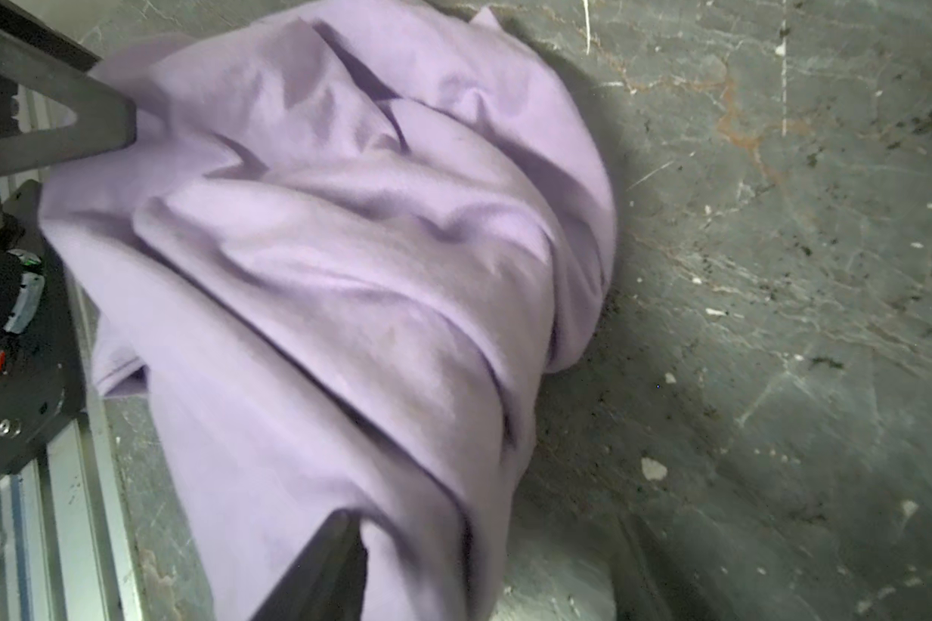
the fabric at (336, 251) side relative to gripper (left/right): left
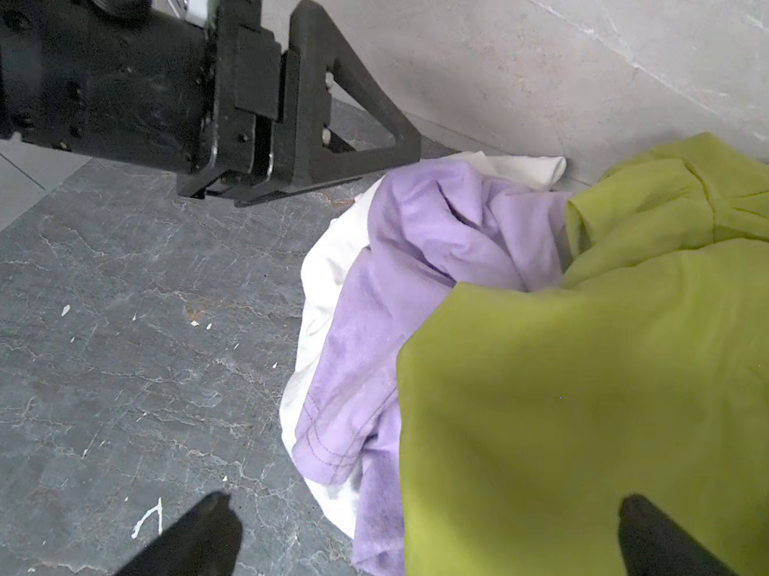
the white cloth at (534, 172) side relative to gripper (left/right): right
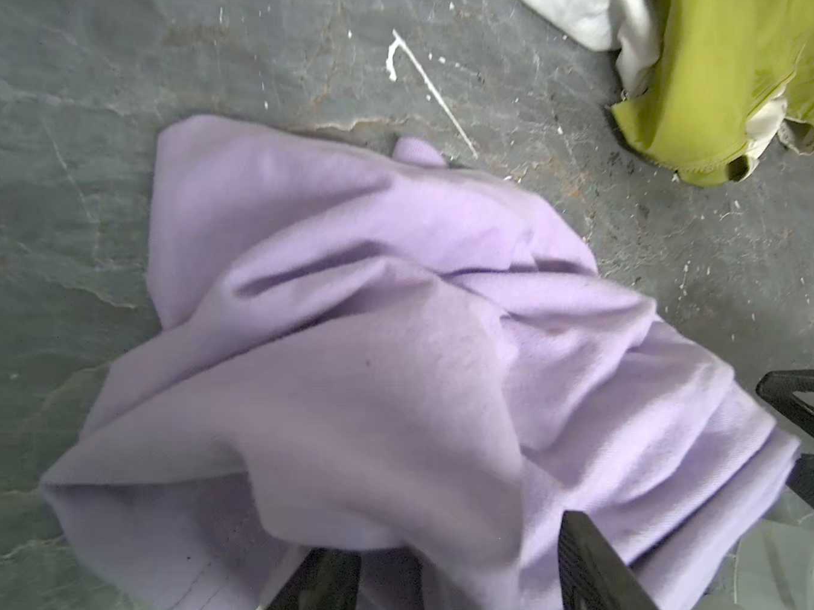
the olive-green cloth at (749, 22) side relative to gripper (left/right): right
